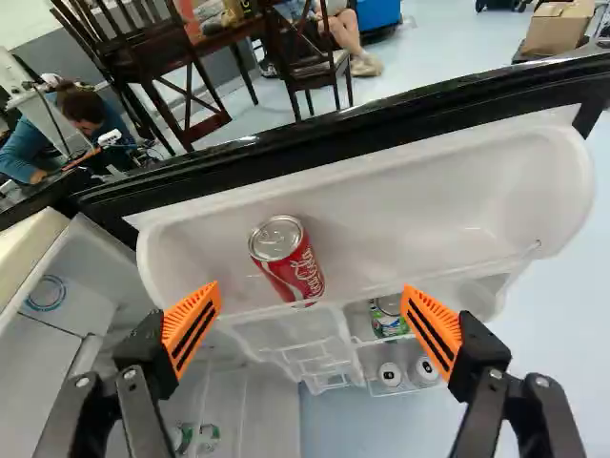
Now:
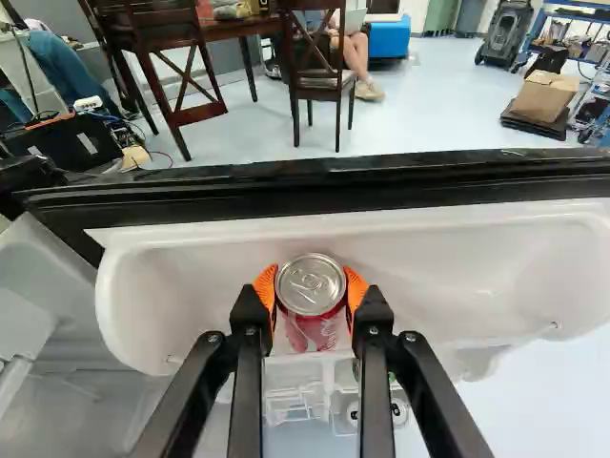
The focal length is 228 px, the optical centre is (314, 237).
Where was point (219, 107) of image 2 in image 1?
[223, 116]
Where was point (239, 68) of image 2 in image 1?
[236, 75]
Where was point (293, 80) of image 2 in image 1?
[287, 74]
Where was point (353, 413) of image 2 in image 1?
[386, 373]
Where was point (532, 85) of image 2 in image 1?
[540, 20]
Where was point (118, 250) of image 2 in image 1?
[147, 229]
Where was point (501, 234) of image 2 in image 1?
[464, 161]
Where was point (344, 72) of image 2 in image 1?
[335, 52]
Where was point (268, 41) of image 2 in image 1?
[258, 42]
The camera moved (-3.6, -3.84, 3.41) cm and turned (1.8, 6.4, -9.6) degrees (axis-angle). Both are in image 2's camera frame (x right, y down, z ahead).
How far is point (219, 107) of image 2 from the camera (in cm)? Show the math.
Same point in image 1: (223, 116)
Lens distortion: small
Corrected for the turn = (223, 116) rotated by (-1.8, -6.4, 9.6) degrees = (216, 104)
Shift in x = 216 - 219 = -3 px, too small to triangulate
Depth by eye: about 160.0 cm
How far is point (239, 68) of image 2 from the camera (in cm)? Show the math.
Same point in image 1: (236, 75)
Lens distortion: small
Corrected for the turn = (236, 75) rotated by (-1.8, -6.4, 9.6) degrees = (237, 67)
Shift in x = 237 - 239 = -2 px, too small to triangulate
Depth by eye: about 313.7 cm
